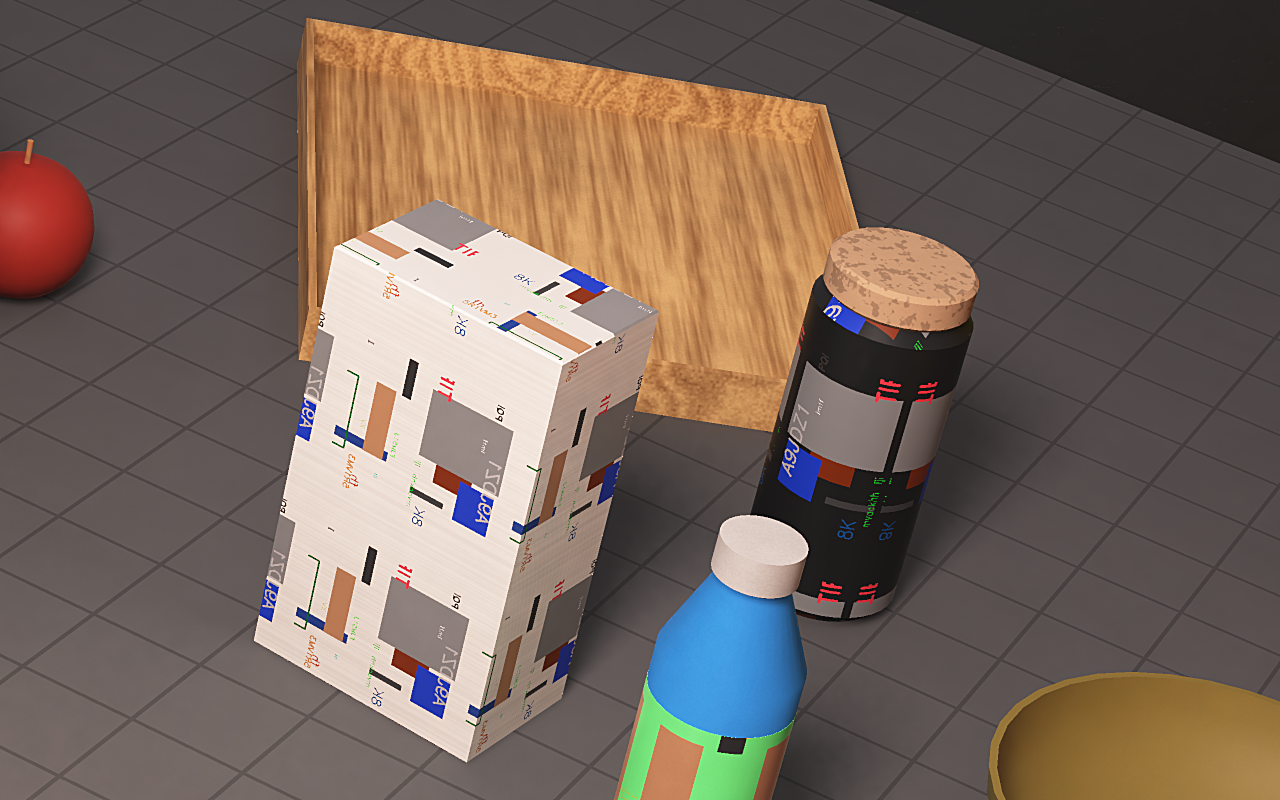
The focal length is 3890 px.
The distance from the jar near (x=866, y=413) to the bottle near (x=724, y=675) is 23 centimeters.
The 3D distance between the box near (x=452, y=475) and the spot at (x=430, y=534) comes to 3 centimeters.
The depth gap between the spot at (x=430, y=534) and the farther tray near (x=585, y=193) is 44 centimeters.
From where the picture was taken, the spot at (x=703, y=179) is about 186 centimeters away.
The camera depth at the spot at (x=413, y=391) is 136 centimeters.
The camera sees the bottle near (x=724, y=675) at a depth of 128 centimeters.
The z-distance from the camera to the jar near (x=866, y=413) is 149 centimeters.
